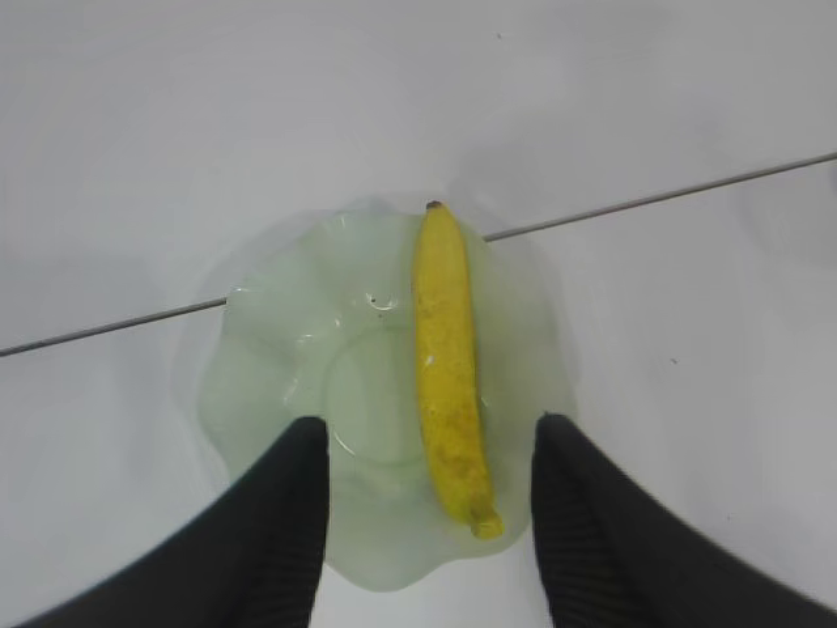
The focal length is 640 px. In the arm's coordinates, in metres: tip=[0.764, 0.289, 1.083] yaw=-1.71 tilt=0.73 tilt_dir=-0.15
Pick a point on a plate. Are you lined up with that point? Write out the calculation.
Plate: at (260, 394)
Where the gripper would land if lowered straight down: (415, 514)
Error right in the picture ≈ -0.097 m
Error up in the picture ≈ 0.068 m
Picture right, in the arm's axes = (cos(yaw), sin(yaw)) = (cos(-1.71), sin(-1.71)) = (-0.139, -0.990)
Picture up, in the arm's axes = (-sin(yaw), cos(yaw)) = (0.990, -0.139)
Move = error right × picture right + error up × picture up = -0.097 × (-0.139, -0.990) + 0.068 × (0.990, -0.139) = (0.081, 0.087) m
New position = tip + move = (0.764, 0.289) + (0.081, 0.087) = (0.845, 0.376) m
Distance to move = √(0.081² + 0.087²) = 0.119 m
Lined up (within 0.02 m)? 0.119 ≥ 0.02, so no
